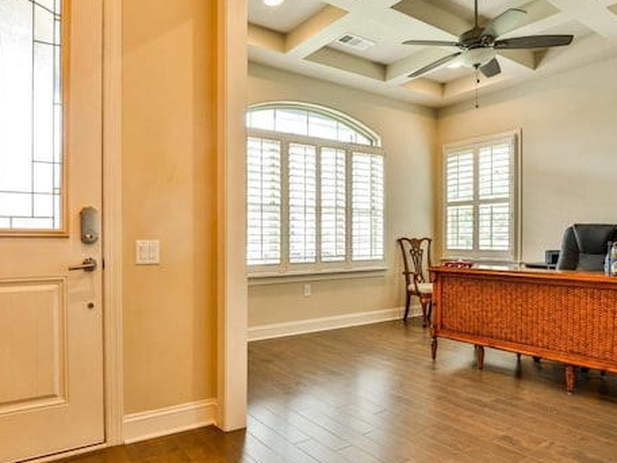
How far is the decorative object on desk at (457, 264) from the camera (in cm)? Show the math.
Edge pixels: (442, 264), (472, 264)
Real size ≈ 25.3 cm
Size in pixels = 472 - 442 = 30 px
Focal length ≈ 430 px
Depth = focal length * real size / size in pixels = 430 * 25.3 / 30 = 362.6 cm
